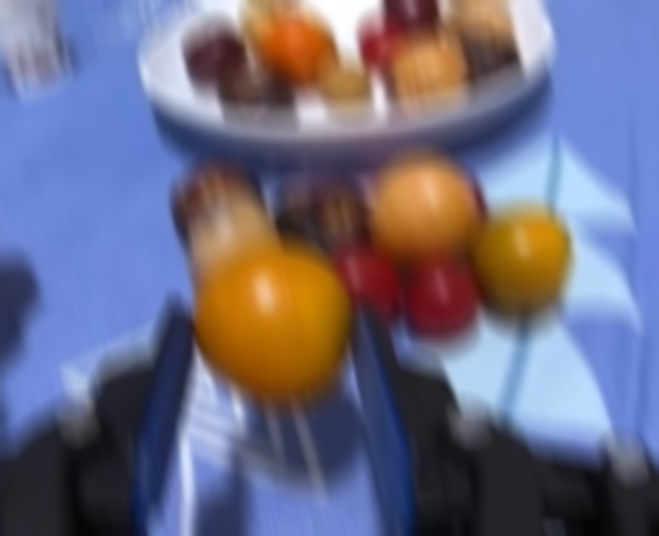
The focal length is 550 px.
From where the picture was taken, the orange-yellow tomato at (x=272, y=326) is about 0.116 metres away.
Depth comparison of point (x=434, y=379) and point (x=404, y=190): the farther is point (x=404, y=190).
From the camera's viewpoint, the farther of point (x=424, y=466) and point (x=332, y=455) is point (x=332, y=455).
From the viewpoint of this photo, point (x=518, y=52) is 0.270 metres away.
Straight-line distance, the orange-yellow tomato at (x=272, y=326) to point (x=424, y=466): 0.050 metres.
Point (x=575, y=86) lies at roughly 0.299 metres from the camera.
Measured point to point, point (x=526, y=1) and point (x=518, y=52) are 0.071 metres apart.
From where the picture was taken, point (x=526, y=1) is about 0.308 metres away.
